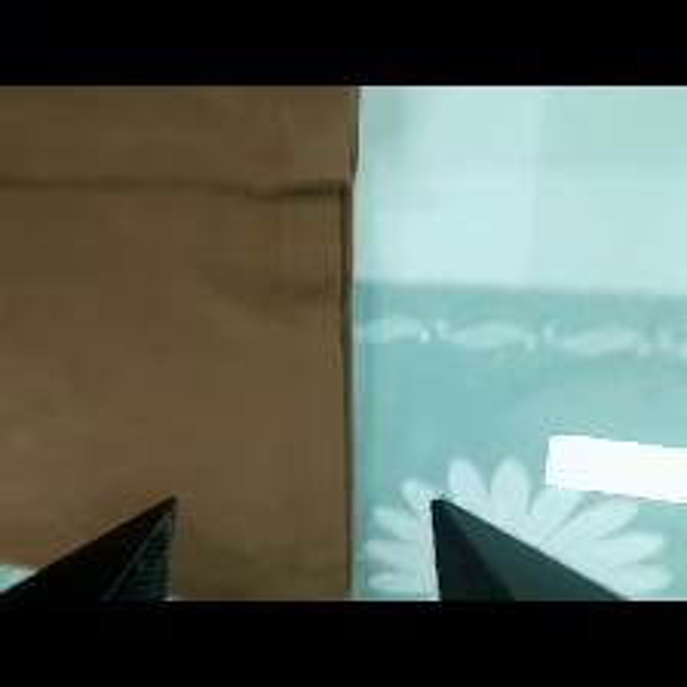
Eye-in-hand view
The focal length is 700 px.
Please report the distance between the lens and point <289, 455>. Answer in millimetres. 300
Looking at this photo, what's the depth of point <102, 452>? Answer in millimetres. 326
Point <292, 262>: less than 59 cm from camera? Yep
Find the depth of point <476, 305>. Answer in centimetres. 24.4
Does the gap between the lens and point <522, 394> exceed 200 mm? Yep
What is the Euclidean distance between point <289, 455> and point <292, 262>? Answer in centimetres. 8.9
